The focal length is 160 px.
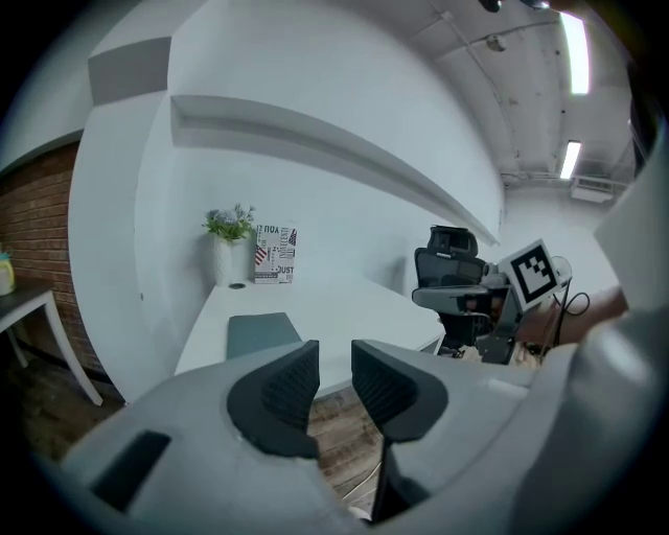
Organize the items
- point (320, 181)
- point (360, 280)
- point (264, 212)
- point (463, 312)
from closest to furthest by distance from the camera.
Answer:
point (463, 312), point (264, 212), point (320, 181), point (360, 280)

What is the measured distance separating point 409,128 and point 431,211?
2.415 ft

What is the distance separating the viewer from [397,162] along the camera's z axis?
0.807 metres

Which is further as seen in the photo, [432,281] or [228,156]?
[432,281]

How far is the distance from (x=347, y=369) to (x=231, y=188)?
2.508ft

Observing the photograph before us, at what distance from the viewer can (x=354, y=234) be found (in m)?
0.908

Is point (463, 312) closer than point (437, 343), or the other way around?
point (463, 312)

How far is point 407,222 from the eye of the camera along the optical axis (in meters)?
1.108

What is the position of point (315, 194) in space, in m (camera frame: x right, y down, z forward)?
(-0.099, -0.349, 0.749)

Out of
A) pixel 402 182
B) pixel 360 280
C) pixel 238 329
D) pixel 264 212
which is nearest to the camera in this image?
pixel 238 329

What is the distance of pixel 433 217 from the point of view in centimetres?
127.4

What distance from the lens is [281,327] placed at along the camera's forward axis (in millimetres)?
368

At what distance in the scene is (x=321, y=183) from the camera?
0.751 m

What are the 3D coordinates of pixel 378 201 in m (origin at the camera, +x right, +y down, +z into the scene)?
(0.278, -0.403, 0.944)

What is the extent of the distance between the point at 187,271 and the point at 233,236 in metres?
0.294

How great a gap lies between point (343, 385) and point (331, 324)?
19.6 cm

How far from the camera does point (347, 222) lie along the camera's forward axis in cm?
87.0

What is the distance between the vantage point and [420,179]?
3.146 feet

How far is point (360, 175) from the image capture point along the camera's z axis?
0.842m

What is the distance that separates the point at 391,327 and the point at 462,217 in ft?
6.548

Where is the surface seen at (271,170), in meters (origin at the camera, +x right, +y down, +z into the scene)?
(-0.288, -0.425, 0.626)

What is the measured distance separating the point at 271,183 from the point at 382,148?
581 mm
